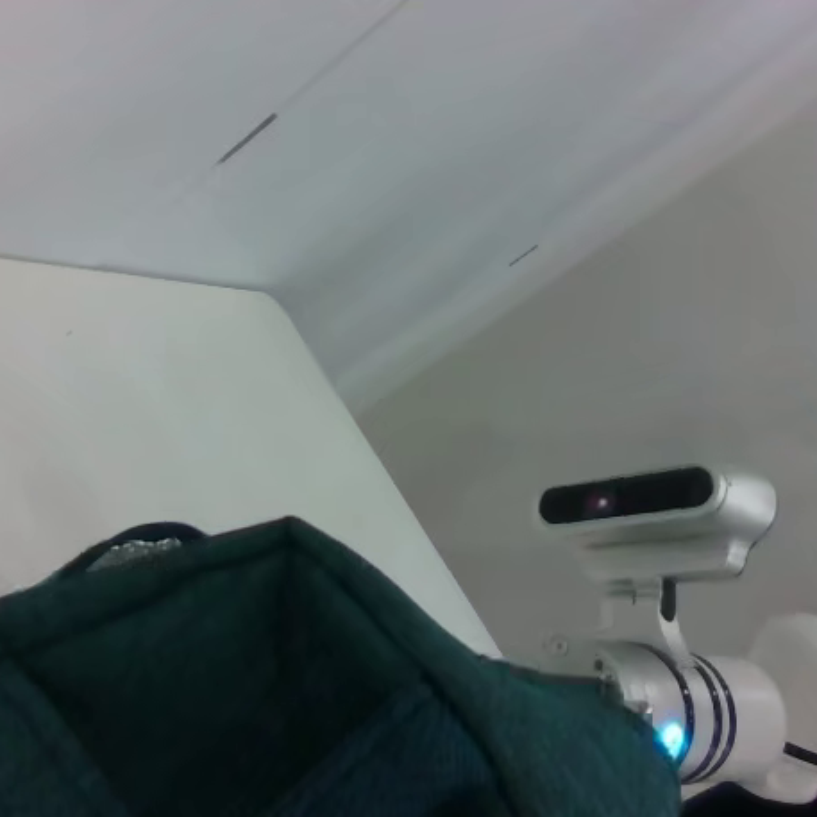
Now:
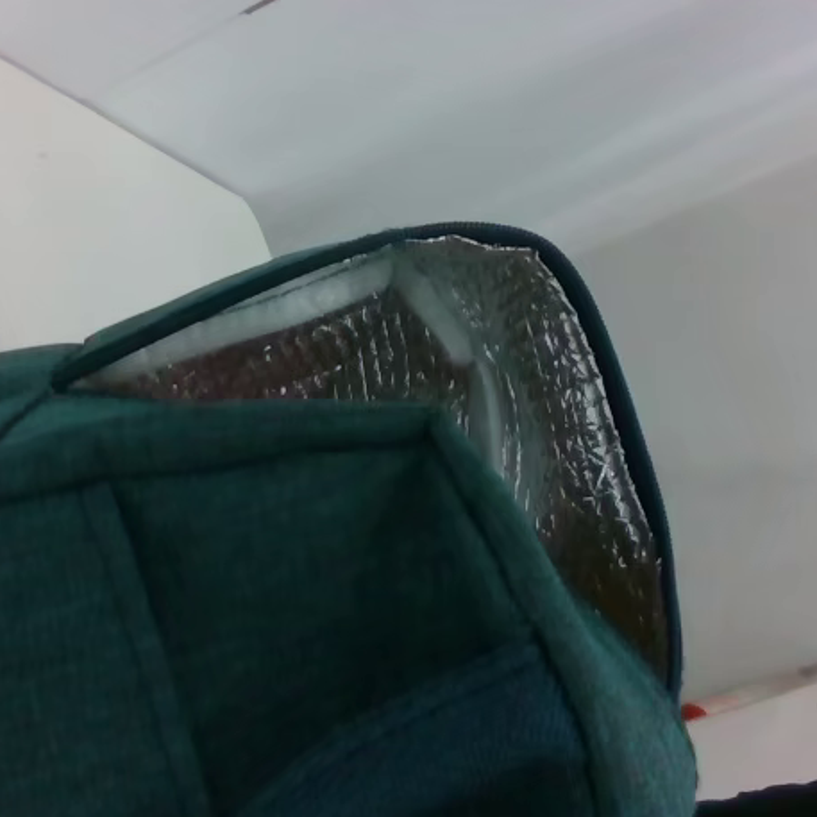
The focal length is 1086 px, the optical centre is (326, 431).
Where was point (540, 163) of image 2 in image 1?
[538, 184]
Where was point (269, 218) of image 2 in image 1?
[293, 299]
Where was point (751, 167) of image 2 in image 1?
[758, 124]
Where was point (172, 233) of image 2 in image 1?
[200, 353]
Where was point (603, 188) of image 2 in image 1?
[611, 184]
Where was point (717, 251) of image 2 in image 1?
[746, 208]
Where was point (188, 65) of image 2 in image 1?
[179, 215]
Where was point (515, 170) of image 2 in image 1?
[516, 197]
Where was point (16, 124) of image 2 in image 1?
[41, 313]
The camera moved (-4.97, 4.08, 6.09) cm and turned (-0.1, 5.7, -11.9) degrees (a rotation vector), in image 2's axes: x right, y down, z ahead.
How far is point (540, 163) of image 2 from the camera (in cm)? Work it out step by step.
Same point in image 1: (538, 184)
Lens distortion: small
Corrected for the turn = (538, 184) rotated by (0.1, -5.7, 11.9) degrees = (474, 223)
Disparity in x = 474 - 540 = -66 px
Pixels from centre = 474 - 326 = 148 px
Depth = (focal length * move right - pixels from centre * move ahead) / disparity = (1086 * (-4.97) - 148 * 6.09) / (-66) = (-5397.42 - 901.32) / (-66) = -6298.74 / (-66) = 95.4 cm
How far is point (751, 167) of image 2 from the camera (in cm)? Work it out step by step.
Same point in image 1: (758, 124)
Lens distortion: small
Corrected for the turn = (758, 124) rotated by (0.1, -5.7, 11.9) degrees = (690, 214)
Disparity in x = 690 - 751 = -61 px
Pixels from centre = 690 - 326 = 364 px
Depth = (focal length * move right - pixels from centre * move ahead) / disparity = (1086 * (-4.97) - 364 * 6.09) / (-61) = (-5397.42 - 2216.76) / (-61) = -7614.18 / (-61) = 124.8 cm
